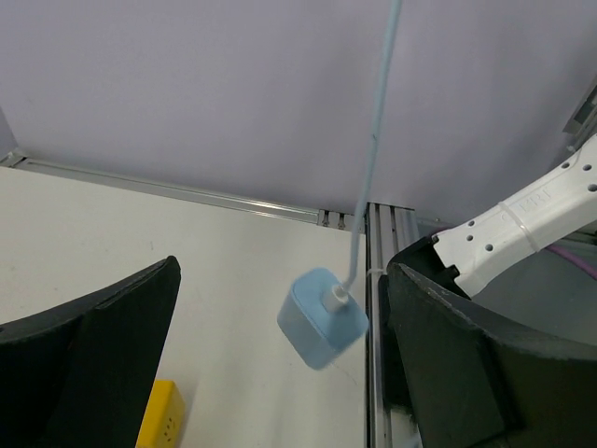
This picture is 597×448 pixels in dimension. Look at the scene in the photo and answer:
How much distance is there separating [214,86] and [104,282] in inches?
13.62

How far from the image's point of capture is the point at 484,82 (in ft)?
1.766

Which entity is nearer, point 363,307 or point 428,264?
point 428,264

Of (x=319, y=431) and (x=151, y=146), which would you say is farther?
(x=151, y=146)

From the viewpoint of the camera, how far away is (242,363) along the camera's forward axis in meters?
0.441

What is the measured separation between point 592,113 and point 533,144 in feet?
0.275

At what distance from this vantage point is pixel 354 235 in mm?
625

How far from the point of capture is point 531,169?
2.044ft

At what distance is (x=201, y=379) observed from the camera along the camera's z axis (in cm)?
42.0

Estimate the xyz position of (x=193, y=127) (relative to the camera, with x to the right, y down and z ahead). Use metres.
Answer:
(-0.184, -0.176, 0.648)

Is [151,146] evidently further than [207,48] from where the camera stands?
Yes

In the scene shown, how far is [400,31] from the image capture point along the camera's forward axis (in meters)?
0.507

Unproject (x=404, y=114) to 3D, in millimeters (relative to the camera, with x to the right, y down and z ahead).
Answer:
(173, -181, 588)

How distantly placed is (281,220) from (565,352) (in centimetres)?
59.1

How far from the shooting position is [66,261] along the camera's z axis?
1.708ft

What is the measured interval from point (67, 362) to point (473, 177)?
0.688 meters

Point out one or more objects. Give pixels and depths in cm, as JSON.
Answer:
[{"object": "plug", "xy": [322, 317], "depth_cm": 18.7}]

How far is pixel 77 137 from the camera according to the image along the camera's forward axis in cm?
69.7
